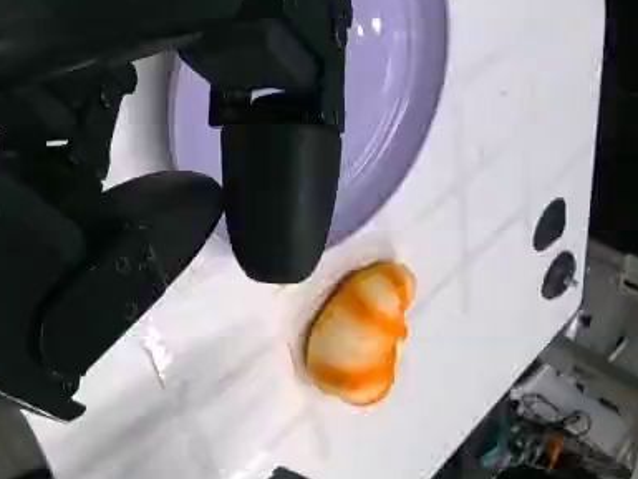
**how far away is the spot at (451, 226) from the camera in this shot
In cm, please.**
53.9

**I want to know how far the plate @ (396, 29) is from the camera. In cm, please.**
39.1

**What's the as-the-crow-flies distance from the plate @ (396, 29) to the spot at (249, 476), in cm?**
32.1

